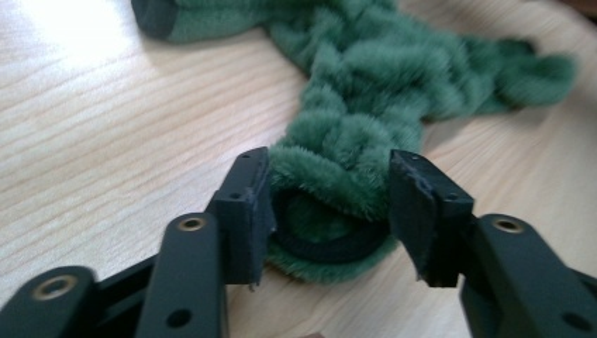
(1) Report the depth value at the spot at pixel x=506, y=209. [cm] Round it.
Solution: Approximately 15 cm.
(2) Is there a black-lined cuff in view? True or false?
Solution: True.
